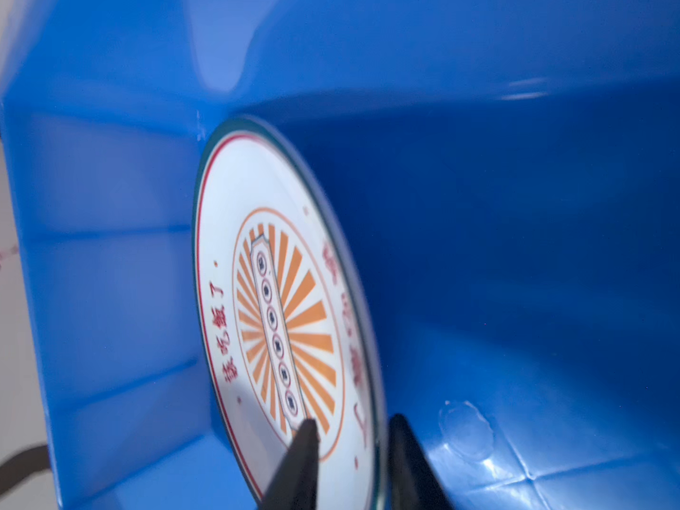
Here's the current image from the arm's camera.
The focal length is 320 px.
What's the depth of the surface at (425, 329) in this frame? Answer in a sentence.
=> Seen from the camera, the surface at (425, 329) lies at a depth of 121mm.
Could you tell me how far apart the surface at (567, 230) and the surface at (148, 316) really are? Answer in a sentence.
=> In the real scene, the surface at (567, 230) and the surface at (148, 316) are separated by 233mm, point to point.
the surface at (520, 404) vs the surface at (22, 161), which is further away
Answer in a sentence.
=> Between the surface at (520, 404) and the surface at (22, 161), the one lying at greater depth is the surface at (22, 161).
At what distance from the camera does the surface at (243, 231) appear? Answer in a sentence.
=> The camera depth at the surface at (243, 231) is 167mm.
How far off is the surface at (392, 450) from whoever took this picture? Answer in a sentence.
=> The camera depth at the surface at (392, 450) is 87mm.
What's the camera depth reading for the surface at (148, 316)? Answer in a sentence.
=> The camera depth at the surface at (148, 316) is 216mm.
